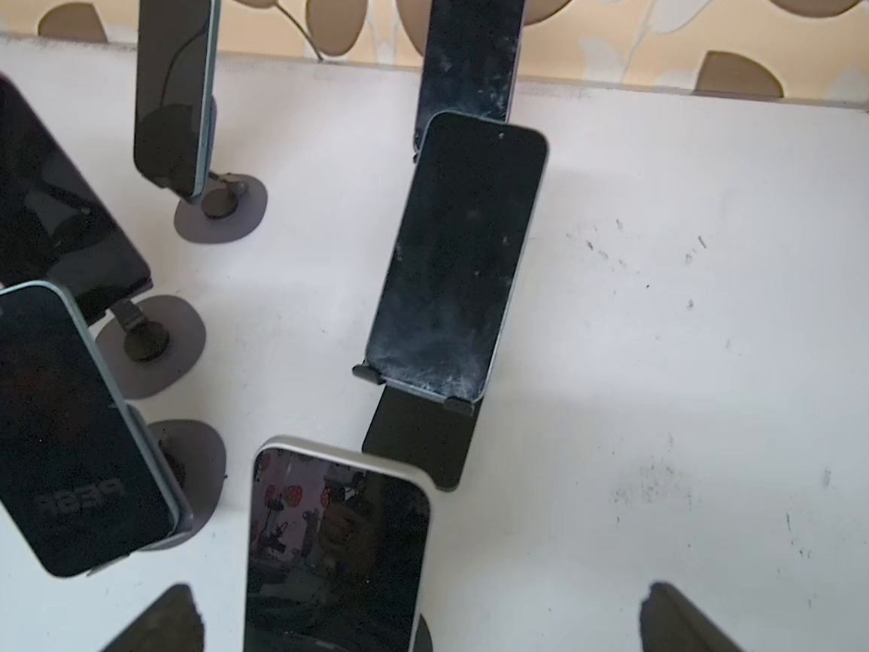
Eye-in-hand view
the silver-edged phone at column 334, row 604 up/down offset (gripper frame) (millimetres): down: 97
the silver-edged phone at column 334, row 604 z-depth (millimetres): 201
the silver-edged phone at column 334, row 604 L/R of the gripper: left
